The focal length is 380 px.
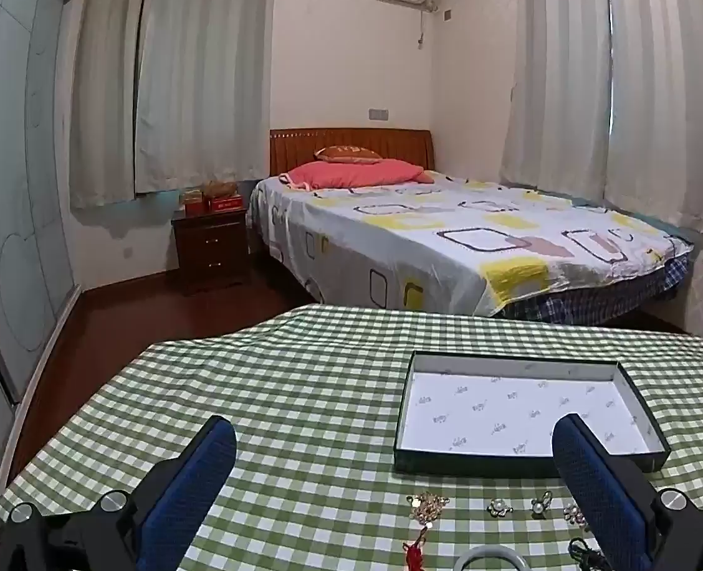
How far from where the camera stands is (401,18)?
2650mm

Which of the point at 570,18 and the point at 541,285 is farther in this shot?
the point at 570,18

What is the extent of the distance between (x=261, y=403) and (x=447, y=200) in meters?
1.487

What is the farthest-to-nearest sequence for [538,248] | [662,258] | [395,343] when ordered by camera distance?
[662,258]
[538,248]
[395,343]

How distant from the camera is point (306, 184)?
222.8 centimetres

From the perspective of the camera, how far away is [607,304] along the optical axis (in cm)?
106.7

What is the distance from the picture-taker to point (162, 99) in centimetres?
201.5

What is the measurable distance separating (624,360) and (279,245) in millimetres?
1814

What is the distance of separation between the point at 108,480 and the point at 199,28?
260.4 centimetres

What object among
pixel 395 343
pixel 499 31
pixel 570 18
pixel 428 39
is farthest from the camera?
pixel 428 39

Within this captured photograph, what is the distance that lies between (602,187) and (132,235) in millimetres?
2938

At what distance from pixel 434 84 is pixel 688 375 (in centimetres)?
309.8

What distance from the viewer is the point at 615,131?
5.191 ft

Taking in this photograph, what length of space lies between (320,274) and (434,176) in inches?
63.93

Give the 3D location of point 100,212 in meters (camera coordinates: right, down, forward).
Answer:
(-1.701, -0.511, 2.151)

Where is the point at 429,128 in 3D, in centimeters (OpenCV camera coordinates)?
(64.4, -136.8, 308.4)

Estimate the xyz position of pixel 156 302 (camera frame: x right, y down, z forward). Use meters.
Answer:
(-1.228, 0.090, 2.187)

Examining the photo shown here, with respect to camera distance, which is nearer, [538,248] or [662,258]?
[538,248]

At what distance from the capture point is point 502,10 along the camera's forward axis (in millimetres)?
2089

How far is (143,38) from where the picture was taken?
1.812m

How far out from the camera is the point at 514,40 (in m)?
2.087

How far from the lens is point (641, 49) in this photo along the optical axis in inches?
49.37
